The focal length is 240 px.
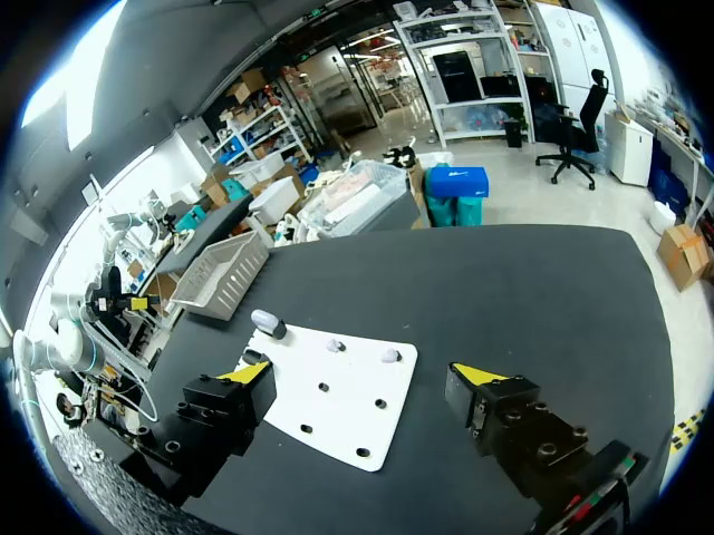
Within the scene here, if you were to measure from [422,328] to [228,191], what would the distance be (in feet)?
11.303

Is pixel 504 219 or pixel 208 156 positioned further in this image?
pixel 208 156

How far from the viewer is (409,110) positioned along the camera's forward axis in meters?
3.784

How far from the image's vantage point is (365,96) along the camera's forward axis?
3918 mm

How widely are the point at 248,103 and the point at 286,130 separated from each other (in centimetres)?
88.8

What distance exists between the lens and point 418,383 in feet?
0.803

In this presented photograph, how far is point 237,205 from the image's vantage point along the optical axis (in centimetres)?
136.5

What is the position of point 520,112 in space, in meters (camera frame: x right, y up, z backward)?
(1.852, 1.967, -1.743)

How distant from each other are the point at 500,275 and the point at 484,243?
72 millimetres

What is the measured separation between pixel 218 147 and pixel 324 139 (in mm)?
2442

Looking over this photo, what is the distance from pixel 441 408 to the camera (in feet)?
0.707

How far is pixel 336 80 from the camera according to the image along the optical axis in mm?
3734

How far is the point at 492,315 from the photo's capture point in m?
0.259

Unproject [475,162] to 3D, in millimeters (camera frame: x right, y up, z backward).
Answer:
(1190, 1234, -2033)

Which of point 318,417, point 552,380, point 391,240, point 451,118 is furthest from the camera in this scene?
point 451,118

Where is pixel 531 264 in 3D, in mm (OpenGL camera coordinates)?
(244, 22, -275)

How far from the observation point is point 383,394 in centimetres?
24.5

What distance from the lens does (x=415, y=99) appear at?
12.036 feet

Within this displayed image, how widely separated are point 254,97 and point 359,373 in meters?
4.073

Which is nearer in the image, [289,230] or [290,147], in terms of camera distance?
[289,230]

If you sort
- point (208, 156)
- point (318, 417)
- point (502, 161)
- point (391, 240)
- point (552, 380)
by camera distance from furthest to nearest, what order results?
point (208, 156) > point (502, 161) > point (391, 240) > point (318, 417) > point (552, 380)

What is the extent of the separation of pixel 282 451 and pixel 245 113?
14.077 ft

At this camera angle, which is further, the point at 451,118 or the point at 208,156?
the point at 208,156
